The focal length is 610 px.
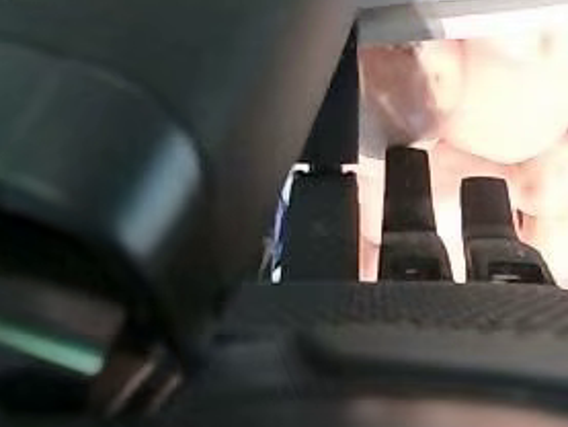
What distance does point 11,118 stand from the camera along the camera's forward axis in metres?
0.052

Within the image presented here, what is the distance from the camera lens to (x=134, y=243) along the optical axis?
0.173ft

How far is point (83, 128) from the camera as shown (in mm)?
52

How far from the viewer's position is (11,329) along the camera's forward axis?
5.6cm

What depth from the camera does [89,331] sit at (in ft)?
0.182

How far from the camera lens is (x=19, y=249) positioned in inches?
2.20

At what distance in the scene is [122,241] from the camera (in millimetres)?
52

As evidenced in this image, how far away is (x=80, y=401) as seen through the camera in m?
0.056
